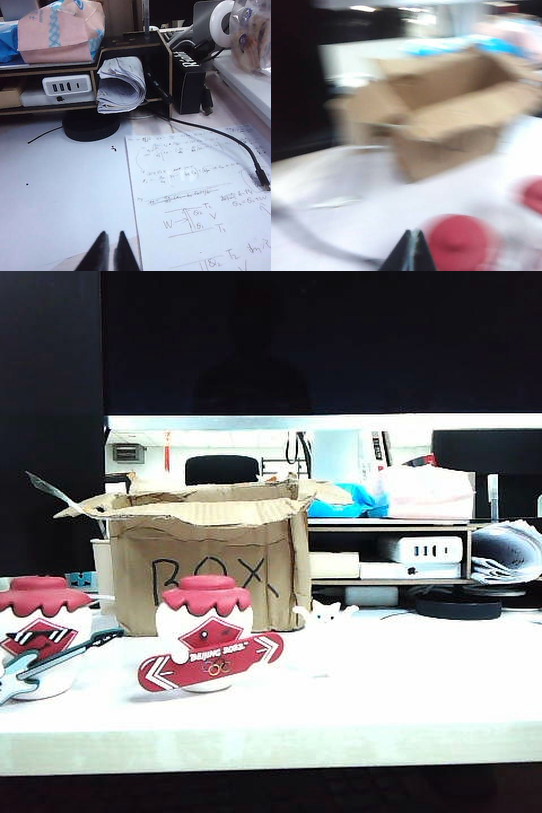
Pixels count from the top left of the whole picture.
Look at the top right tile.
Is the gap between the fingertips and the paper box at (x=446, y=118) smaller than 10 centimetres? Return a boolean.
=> False
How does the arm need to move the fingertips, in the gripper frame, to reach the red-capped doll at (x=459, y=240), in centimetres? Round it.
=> Right: 2 centimetres / down: 9 centimetres / forward: 7 centimetres.
